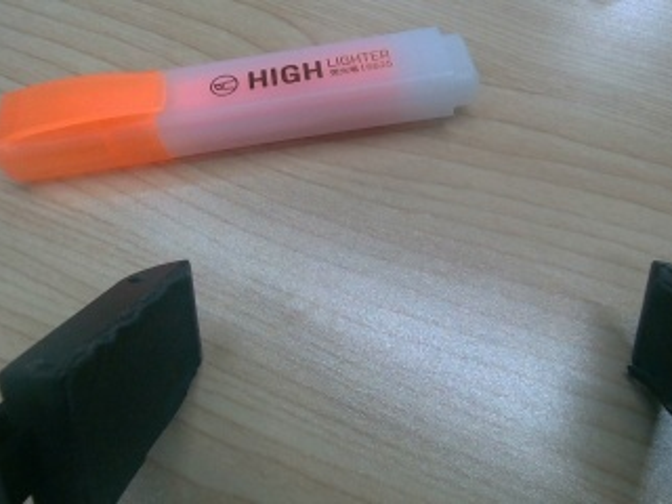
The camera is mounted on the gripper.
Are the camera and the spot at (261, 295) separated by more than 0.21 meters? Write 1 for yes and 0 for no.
0

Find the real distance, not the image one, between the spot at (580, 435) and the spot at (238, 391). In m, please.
0.070 meters.

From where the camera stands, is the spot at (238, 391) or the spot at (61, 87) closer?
The spot at (238, 391).

